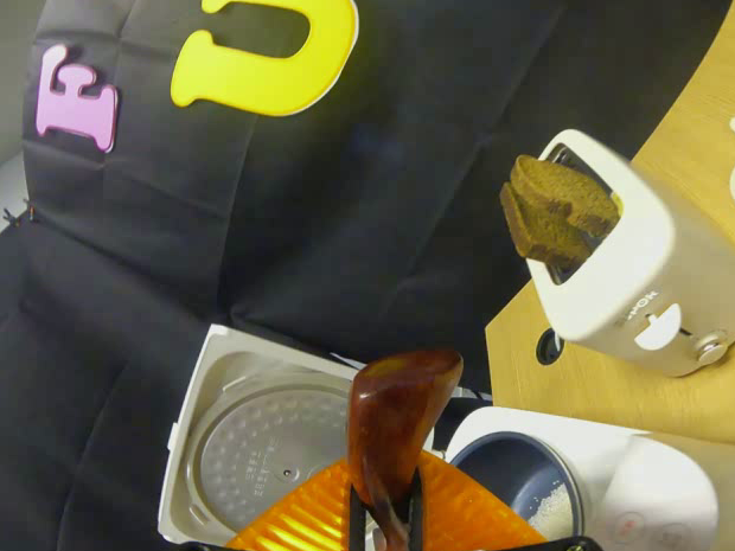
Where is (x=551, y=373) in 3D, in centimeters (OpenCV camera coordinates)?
(24.7, 14.8, 45.3)

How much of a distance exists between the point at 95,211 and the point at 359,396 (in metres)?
1.00

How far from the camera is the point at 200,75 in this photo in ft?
1.73

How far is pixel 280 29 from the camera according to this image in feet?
1.55

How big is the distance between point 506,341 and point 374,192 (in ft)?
1.21

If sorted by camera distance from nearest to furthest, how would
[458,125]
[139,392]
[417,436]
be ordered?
[417,436]
[458,125]
[139,392]

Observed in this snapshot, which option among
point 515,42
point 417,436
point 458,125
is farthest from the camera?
point 458,125

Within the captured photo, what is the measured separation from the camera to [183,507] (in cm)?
24.0

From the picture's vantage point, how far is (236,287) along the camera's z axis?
32.77 inches

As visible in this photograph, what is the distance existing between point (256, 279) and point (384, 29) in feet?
2.00

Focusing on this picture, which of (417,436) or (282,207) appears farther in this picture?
(282,207)

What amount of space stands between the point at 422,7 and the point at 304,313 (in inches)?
28.02

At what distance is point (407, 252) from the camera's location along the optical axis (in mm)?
707

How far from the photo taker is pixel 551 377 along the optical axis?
0.45 meters

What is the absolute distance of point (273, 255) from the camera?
760mm

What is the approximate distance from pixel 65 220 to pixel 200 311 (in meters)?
0.52

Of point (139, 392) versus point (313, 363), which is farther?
point (139, 392)

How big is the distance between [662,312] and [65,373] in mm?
1174

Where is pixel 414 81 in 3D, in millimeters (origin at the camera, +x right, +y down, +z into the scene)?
(68, -337, 509)

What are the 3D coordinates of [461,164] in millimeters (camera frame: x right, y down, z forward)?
(152, -207, 585)

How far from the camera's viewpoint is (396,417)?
8.8 cm

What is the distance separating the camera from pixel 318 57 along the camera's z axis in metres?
0.50

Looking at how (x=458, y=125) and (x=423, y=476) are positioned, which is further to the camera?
(x=458, y=125)
